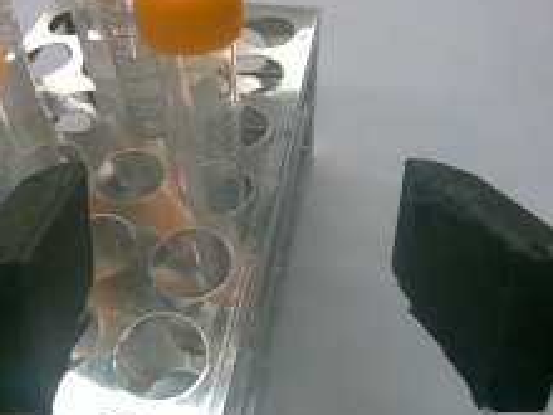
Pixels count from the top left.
What's the camera depth reading for the spot at pixel (551, 152)?
Options: 5.2 in | 10.1 in
Answer: 10.1 in
If you measured from the camera, how much farther would the spot at pixel (302, 51) be than the spot at pixel (245, 338)?
Options: 18.4 in | 2.4 in | 4.7 in | 9.3 in
Answer: 2.4 in
Which one is farther, camera-wise: the spot at pixel (398, 11) or the spot at pixel (378, 132)?
Options: the spot at pixel (398, 11) | the spot at pixel (378, 132)
Answer: the spot at pixel (398, 11)
If you stretched a string from the spot at pixel (219, 363) straight to the spot at pixel (302, 51), how long would it be?
Options: 2.0 in | 4.2 in
Answer: 4.2 in
How far is the spot at pixel (378, 132) located from the spot at pixel (398, 11)?
Options: 3.9 in | 1.8 in
Answer: 3.9 in
Work out how far the spot at pixel (340, 46) is from the camera's viewpoint.
Options: 74.7 in | 11.9 in | 40.5 in | 21.9 in
Answer: 11.9 in
